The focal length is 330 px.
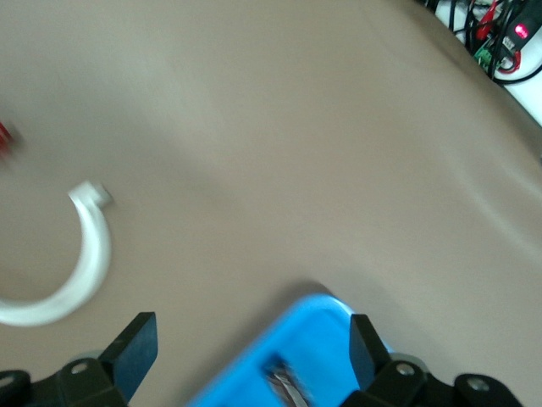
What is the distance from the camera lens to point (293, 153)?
0.373m

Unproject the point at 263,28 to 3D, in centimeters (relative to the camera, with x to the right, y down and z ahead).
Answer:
(-1.1, -20.1, 36.7)

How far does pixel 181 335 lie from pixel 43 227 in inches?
7.79

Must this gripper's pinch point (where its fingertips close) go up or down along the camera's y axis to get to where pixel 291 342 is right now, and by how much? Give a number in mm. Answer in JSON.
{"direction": "down", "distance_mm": 93}

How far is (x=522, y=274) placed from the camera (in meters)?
0.385

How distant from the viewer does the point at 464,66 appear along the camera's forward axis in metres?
0.374

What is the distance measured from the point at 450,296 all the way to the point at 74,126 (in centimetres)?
47.3

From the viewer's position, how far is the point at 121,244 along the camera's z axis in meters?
0.370

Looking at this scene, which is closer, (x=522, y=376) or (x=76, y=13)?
(x=76, y=13)

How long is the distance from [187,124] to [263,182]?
0.354ft

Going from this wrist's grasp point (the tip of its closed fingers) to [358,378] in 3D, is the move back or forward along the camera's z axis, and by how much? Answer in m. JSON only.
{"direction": "back", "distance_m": 0.029}

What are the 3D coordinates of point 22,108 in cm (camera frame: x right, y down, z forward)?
(-28.0, -11.0, 36.2)

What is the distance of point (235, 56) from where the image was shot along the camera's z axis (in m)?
0.368

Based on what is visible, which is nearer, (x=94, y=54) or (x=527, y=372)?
(x=94, y=54)

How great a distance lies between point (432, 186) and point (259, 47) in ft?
0.835

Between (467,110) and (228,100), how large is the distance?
0.276 metres

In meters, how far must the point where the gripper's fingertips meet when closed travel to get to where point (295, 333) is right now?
0.213

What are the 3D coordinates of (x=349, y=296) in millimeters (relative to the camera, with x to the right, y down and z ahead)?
(88, 104, 381)

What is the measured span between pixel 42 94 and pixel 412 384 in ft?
1.436

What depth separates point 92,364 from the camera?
107mm

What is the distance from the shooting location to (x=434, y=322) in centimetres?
38.5

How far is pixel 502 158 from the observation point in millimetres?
378

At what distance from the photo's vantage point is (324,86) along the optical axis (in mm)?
372

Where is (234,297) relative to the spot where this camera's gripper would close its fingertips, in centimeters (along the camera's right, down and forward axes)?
(-3.5, 4.1, 21.3)
